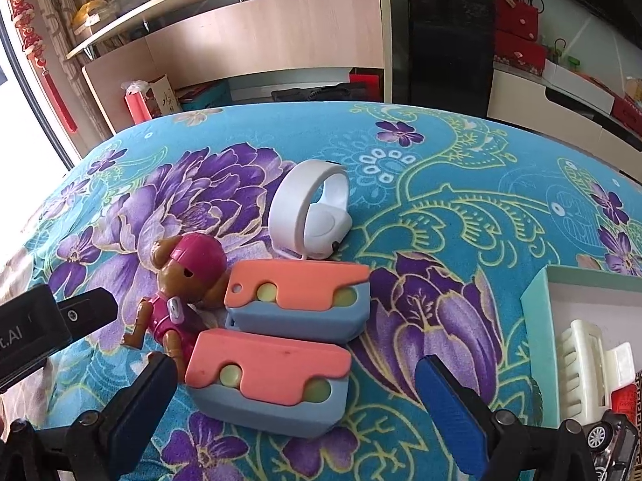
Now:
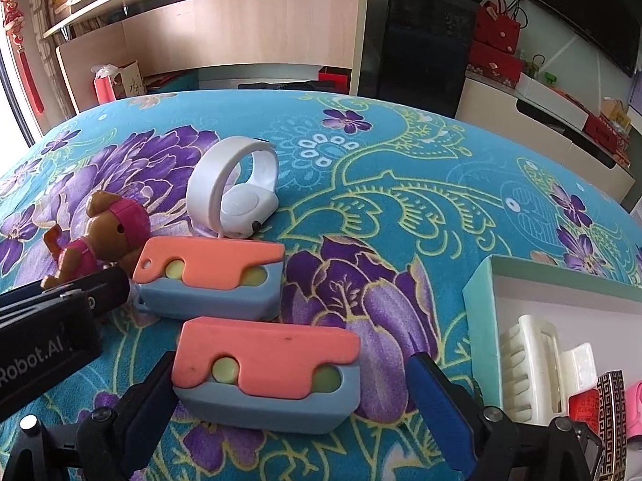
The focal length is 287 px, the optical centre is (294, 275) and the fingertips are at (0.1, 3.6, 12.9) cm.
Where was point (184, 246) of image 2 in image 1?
[274, 270]
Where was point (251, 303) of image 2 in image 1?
[344, 322]
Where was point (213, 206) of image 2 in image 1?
[298, 230]
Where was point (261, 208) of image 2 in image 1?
[338, 228]
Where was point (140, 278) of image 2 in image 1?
[232, 302]
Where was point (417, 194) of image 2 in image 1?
[474, 206]
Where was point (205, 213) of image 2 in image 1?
[291, 237]
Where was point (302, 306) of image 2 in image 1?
[384, 320]
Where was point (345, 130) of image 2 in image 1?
[400, 144]
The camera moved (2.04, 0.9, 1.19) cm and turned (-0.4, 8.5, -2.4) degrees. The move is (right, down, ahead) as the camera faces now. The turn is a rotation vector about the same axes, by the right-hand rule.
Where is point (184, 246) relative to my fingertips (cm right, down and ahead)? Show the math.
In image 1: (274, 270)
Lens distortion: too large to triangulate
Depth by eye ≈ 12.7 cm
Right of the camera ≈ -5.1 cm
Down from the camera ≈ -1.4 cm
Offset = (right, down, depth) - fingertips = (-5.1, -1.4, 12.7) - (0.1, 3.6, 12.9) = (-5.2, -5.0, -0.2) cm
Between the fingers? no
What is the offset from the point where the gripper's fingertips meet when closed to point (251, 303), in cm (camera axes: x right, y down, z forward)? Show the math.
In image 1: (344, 322)
Lens distortion: small
Without the rotation = (344, 322) rotated by (0.4, -8.5, 2.4) degrees = (299, 320)
Parallax in x = 299 - 251 = 48 px
Pixels from centre = 299 - 294 = 5 px
Depth = (focal length × move right - pixels from centre × move ahead) / parallax = (287 × 2.04 - 5 × 1.19) / 48 = (585.48 - 5.95) / 48 = 579.53 / 48 = 12.1 cm
Right of the camera = (x - centre x) × depth / focal length = (251 - 294) × 12.1 / 287 = -1.8 cm
Down from the camera = (y - centre y) × depth / focal length = (303 - 275) × 12.1 / 287 = 1.2 cm
Offset = (right, down, depth) - fingertips = (-1.8, 1.2, 12.1) - (0.1, 3.6, 12.9) = (-1.9, -2.4, -0.8) cm
Between the fingers? no
